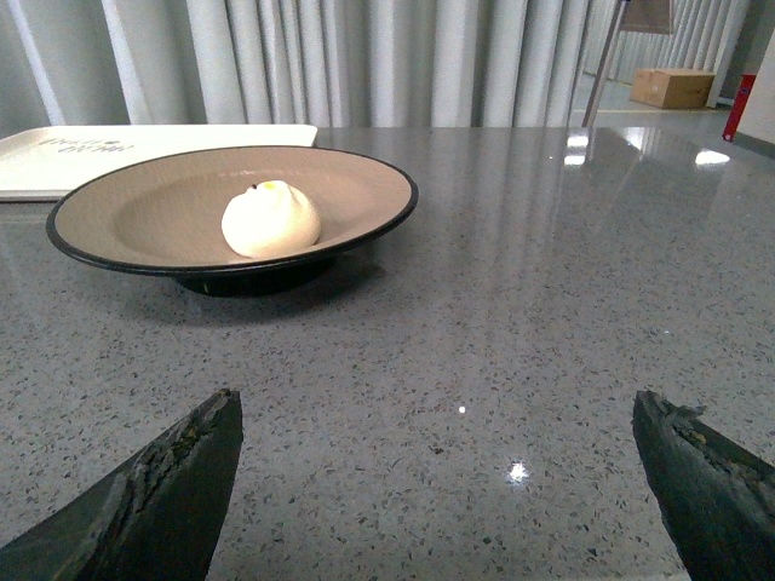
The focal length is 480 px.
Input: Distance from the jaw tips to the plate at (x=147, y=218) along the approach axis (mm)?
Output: 238 millimeters
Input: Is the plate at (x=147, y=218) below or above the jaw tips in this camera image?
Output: above
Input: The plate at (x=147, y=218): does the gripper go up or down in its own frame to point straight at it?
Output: down
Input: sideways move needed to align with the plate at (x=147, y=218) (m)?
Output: 0.176 meters to the left
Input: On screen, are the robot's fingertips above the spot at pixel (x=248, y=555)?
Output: yes
